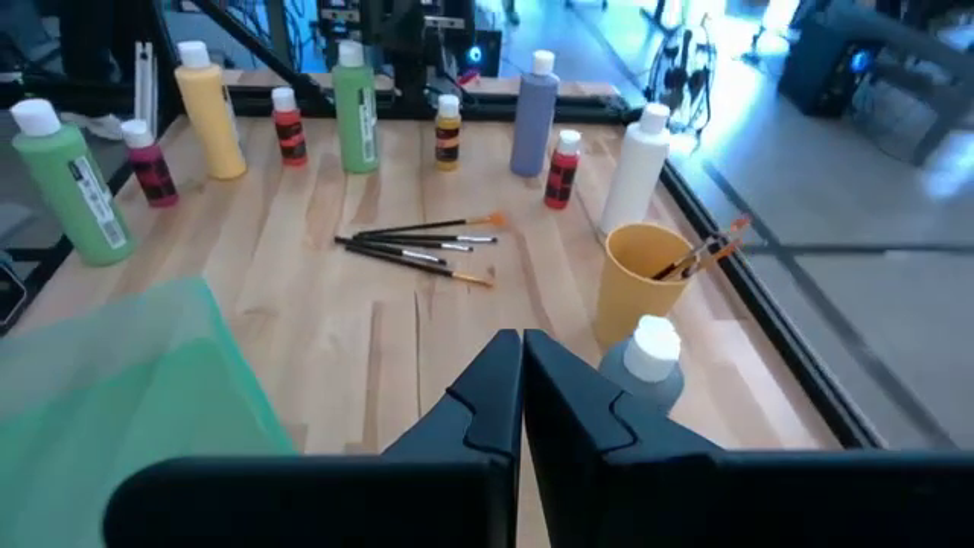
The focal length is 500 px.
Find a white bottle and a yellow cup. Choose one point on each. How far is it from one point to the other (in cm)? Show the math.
White bottle: at (647, 136), depth ~ 52.4 cm
Yellow cup: at (644, 245), depth ~ 46.1 cm
Difference across the image ~ 12.2 cm
Depth difference = 52.4 - 46.1 = 6.3 cm
Total distance = sqrt(difference across the image**2 + depth difference**2) = sqrt(12.2**2 + 6.3**2) = 13.7 cm
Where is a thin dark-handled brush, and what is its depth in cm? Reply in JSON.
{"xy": [376, 245], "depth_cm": 56.0}
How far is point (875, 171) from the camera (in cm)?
261.4
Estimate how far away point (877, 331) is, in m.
1.730
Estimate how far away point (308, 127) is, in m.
0.765
